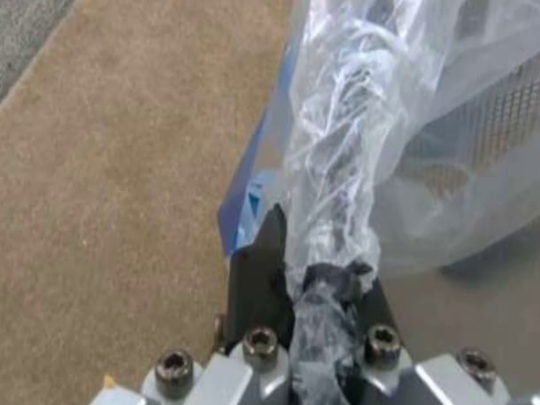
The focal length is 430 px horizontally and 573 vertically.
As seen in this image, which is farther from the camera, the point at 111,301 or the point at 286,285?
the point at 111,301

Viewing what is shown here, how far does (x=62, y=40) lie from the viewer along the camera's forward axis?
553 mm

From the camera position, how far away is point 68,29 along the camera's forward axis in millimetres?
564

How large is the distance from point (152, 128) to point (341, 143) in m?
0.450

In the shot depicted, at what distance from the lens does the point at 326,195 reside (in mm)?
111

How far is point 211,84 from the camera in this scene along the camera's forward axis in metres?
0.592

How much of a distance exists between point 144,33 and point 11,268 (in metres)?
0.312

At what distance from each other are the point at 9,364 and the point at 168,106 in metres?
0.294

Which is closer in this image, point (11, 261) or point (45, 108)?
point (11, 261)

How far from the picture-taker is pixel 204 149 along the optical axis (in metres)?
0.537

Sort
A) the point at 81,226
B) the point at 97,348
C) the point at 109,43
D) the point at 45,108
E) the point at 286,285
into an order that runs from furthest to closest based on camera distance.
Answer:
the point at 109,43 → the point at 45,108 → the point at 81,226 → the point at 97,348 → the point at 286,285

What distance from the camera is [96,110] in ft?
1.691

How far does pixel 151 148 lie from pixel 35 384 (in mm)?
237

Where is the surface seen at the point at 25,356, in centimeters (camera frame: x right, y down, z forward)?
(-21.9, 10.3, 36.6)

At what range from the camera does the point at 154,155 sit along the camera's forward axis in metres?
0.511

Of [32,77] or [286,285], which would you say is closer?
[286,285]

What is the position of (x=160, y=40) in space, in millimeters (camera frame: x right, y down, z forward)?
(-153, -168, 604)

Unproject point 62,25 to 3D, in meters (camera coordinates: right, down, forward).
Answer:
(-0.274, -0.174, 0.564)

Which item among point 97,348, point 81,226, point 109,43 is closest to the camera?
point 97,348

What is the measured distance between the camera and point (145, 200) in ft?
1.569

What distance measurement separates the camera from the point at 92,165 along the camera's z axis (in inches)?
18.83

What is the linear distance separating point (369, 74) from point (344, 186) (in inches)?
0.93

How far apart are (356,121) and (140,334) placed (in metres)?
0.347
